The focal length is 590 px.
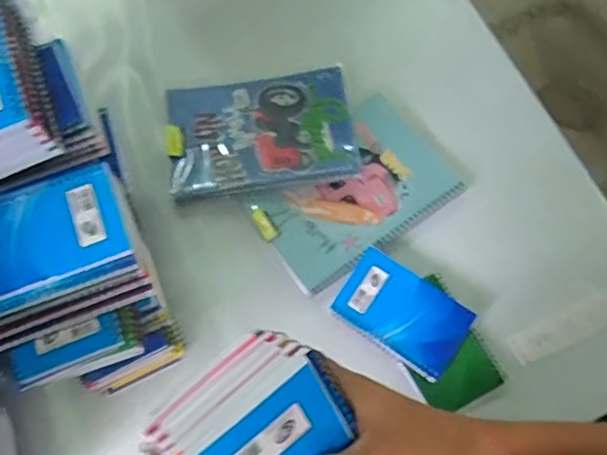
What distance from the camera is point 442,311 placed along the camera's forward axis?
61.5 cm

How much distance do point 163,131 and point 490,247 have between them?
1.278 ft

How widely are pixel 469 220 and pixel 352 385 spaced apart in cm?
36.8

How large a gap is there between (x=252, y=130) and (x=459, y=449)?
0.455 metres

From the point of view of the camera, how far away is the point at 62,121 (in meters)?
0.455

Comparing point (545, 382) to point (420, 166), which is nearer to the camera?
point (545, 382)

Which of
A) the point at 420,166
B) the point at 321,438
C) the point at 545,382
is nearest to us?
the point at 321,438

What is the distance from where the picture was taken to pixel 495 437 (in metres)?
0.333

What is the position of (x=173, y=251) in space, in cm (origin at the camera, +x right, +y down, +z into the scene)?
(-14.4, 2.6, 65.2)

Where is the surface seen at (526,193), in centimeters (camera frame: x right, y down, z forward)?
(25.0, -3.9, 67.4)

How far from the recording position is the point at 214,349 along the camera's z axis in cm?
62.5

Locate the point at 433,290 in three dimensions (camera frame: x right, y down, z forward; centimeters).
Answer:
(13.5, 6.5, 61.8)

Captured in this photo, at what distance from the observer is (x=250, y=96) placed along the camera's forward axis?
712mm

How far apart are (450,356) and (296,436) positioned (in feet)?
1.093

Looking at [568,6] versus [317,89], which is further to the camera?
[568,6]

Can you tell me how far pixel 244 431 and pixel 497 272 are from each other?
42.4 cm

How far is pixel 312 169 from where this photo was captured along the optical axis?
65.9 centimetres

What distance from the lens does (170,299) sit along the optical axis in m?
0.641

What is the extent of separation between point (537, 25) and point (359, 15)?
1.294 metres

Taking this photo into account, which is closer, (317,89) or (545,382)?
(545,382)

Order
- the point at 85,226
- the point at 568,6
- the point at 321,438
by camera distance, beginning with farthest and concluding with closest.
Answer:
the point at 568,6 > the point at 85,226 > the point at 321,438

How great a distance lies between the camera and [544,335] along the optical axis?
2.033 feet

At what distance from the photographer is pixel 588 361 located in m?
0.607
